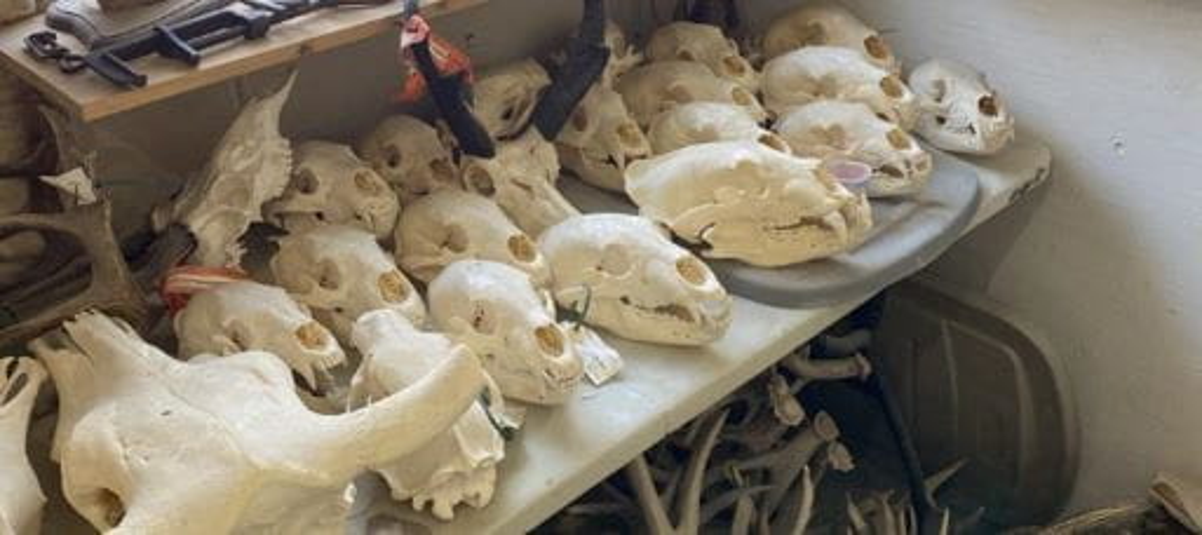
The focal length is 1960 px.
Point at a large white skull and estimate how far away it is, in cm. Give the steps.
Pixel: (750, 202)
Edge pixels: (627, 179), (869, 226)
Size in pixels = √((869 − 627)² + (226 − 179)²) = 247 px
Actual size ≈ 33.0 cm
Distance from the camera = focal length × actual size / size in pixels = 1960 × 33.0 / 247 = 261.9 cm
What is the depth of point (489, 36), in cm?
302.1
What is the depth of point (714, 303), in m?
2.488
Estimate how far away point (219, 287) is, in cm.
241.9
